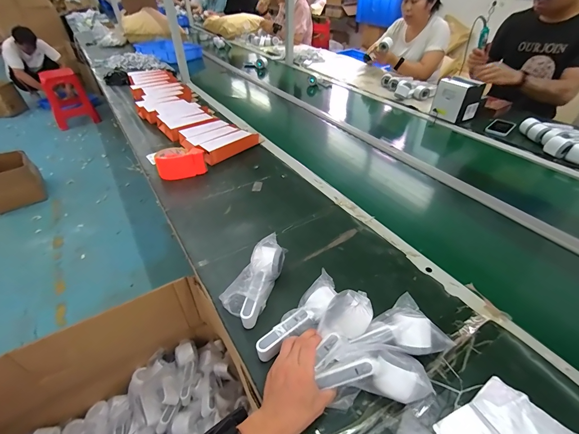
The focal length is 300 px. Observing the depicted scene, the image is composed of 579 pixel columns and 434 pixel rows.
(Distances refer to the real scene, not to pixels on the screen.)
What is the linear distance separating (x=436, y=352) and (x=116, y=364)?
773 millimetres

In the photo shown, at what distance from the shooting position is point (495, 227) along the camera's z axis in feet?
5.941

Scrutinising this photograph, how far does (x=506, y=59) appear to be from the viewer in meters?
1.392

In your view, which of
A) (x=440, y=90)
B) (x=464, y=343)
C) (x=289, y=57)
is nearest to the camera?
(x=464, y=343)

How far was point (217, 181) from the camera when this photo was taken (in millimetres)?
893

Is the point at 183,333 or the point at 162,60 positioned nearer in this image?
the point at 183,333

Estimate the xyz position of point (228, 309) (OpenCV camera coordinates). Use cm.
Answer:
(-11.4, 17.5, 55.6)

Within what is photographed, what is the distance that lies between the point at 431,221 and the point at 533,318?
87.5cm

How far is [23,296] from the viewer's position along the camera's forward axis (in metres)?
1.507

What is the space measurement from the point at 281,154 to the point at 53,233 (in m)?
1.657

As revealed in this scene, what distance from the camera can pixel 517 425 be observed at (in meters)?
0.372

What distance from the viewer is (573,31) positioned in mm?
1173

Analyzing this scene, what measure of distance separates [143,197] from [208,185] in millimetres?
1454

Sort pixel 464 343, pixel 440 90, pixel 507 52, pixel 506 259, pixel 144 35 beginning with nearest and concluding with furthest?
pixel 464 343
pixel 440 90
pixel 507 52
pixel 506 259
pixel 144 35

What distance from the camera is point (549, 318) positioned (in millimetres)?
1495

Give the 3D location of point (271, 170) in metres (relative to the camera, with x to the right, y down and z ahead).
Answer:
(-0.058, -0.146, 0.932)

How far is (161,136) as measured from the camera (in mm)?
1162

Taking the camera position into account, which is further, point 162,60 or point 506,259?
point 162,60

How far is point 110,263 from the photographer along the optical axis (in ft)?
5.462

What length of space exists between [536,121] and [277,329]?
3.998ft

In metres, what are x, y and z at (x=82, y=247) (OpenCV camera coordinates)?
(-1.197, 0.176, 1.709)

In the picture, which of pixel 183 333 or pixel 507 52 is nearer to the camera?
pixel 183 333

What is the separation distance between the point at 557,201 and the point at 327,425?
222.5cm
